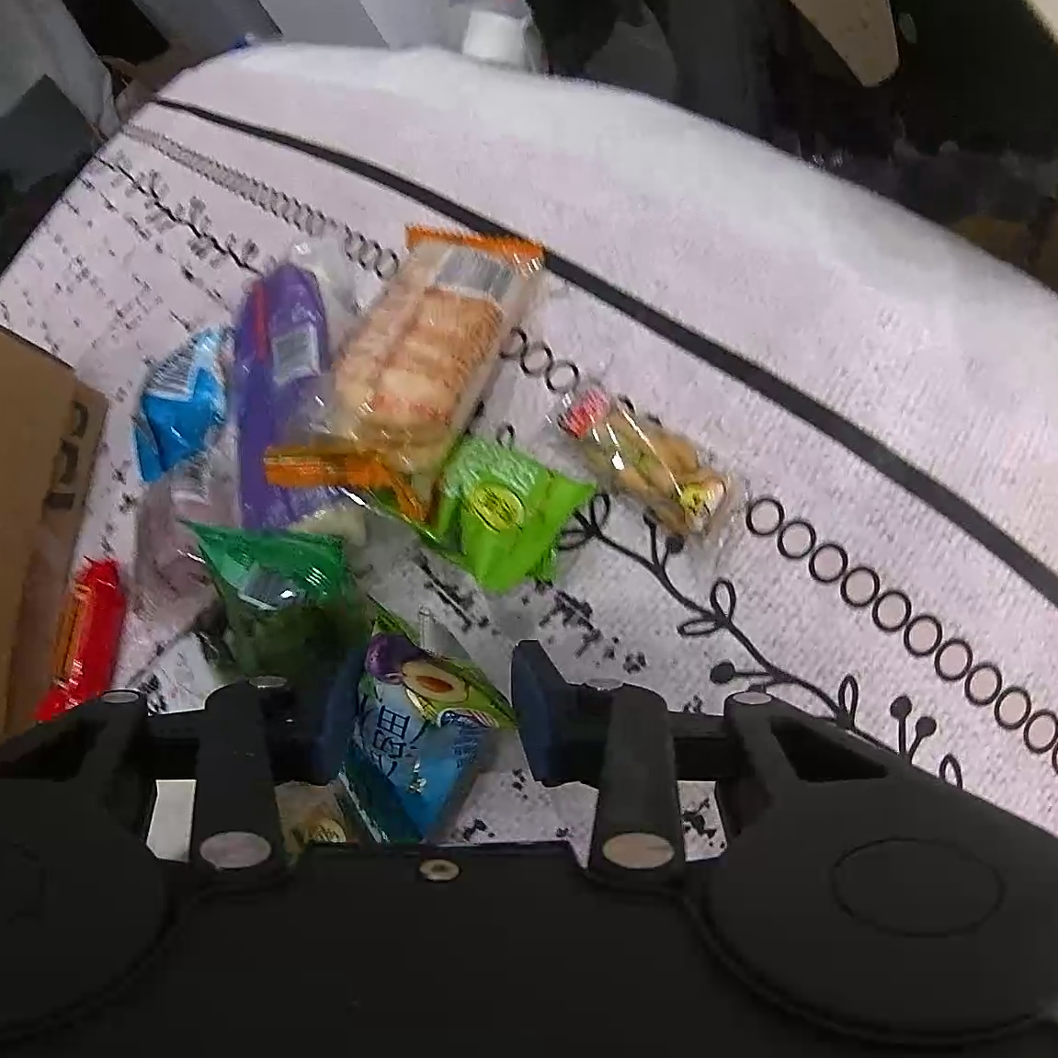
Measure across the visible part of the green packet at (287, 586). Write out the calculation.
Actual span: about 3.4 cm
Opposite edges: (225, 608), (347, 567)
Span in pixels = sqrt((347 - 225)^2 + (608 - 567)^2) = 129 px
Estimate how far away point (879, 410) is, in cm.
15.3
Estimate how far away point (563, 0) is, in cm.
51.2
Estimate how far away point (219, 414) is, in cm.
24.2
